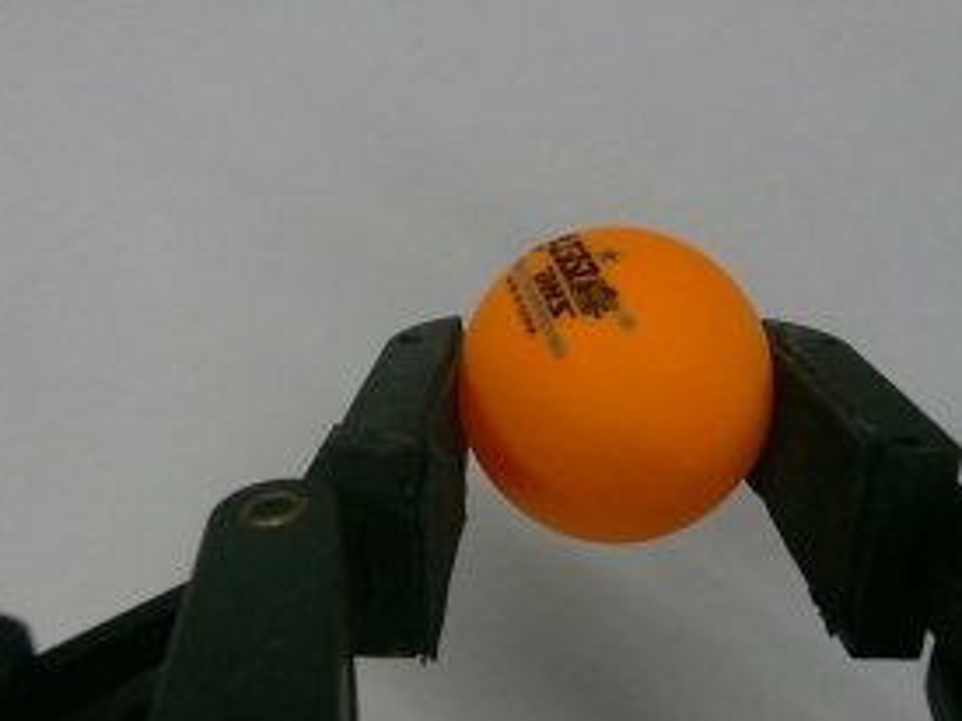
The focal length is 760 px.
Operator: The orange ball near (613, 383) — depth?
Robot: 6.9 centimeters.
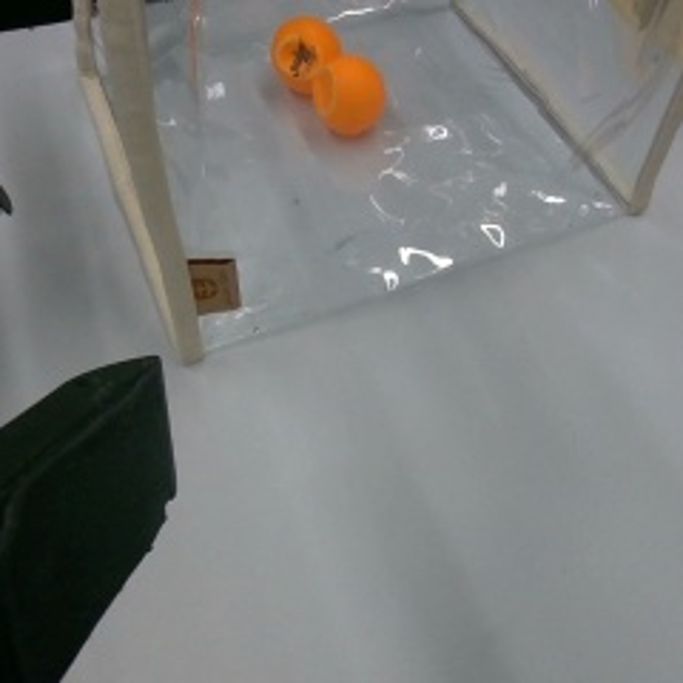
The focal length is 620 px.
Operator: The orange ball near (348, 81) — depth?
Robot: 33.1 centimeters.
